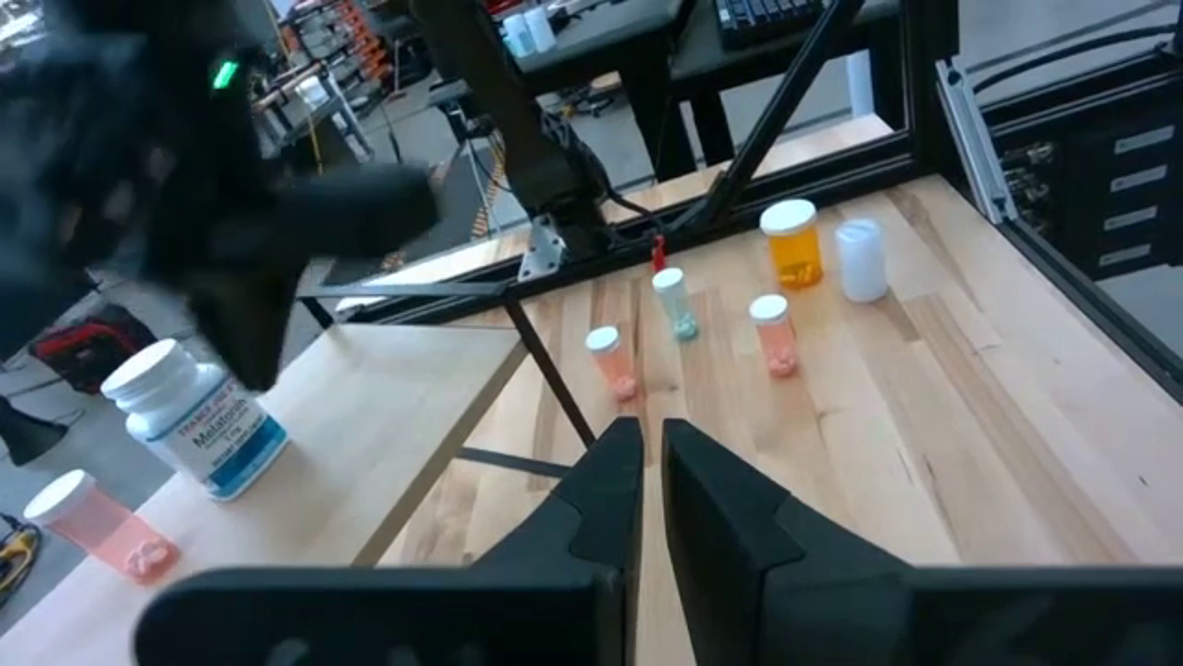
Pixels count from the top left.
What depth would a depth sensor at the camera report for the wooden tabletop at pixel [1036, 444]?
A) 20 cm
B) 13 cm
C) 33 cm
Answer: C) 33 cm
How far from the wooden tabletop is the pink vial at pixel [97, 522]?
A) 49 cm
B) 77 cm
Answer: A) 49 cm
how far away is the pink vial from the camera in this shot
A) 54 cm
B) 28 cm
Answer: B) 28 cm
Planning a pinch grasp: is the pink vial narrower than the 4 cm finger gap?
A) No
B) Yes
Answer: B) Yes
